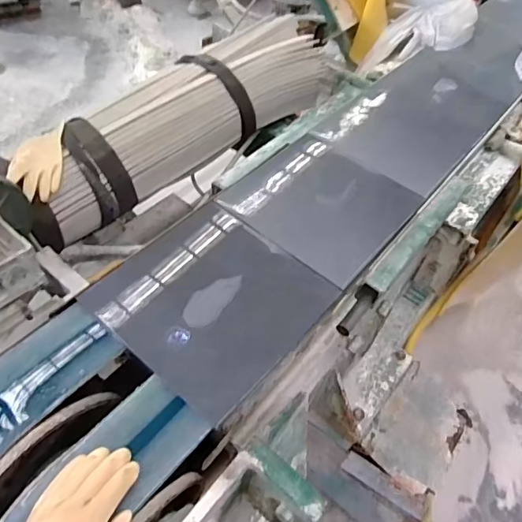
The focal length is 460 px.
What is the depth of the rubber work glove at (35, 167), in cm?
98.8
